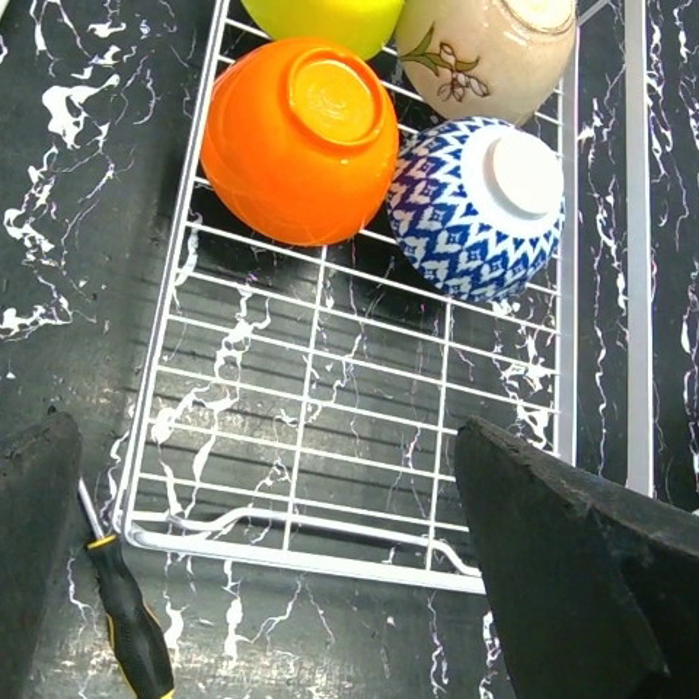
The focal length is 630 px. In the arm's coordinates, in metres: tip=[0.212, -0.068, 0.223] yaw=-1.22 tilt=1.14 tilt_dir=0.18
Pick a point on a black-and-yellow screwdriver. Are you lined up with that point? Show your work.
Black-and-yellow screwdriver: at (128, 634)
Spot straight below the gripper: (137, 470)
Gap right in the picture: about -0.003 m
Gap up in the picture: about -0.080 m
Picture right, in the arm's axes = (cos(yaw), sin(yaw)) = (cos(-1.22), sin(-1.22)) = (0.344, -0.939)
Picture up, in the arm's axes = (-sin(yaw), cos(yaw)) = (0.939, 0.344)
Move = gap right * picture right + gap up * picture up = -0.003 * (0.344, -0.939) + (-0.080) * (0.939, 0.344) = (-0.076, -0.025) m
New position = tip + move = (0.212, -0.068) + (-0.076, -0.025) = (0.136, -0.093) m
Distance to move = sqrt((-0.076)^2 + (-0.025)^2) = 0.080 m
Lined up (within 0.02 m)? 0.080 >= 0.02, so no
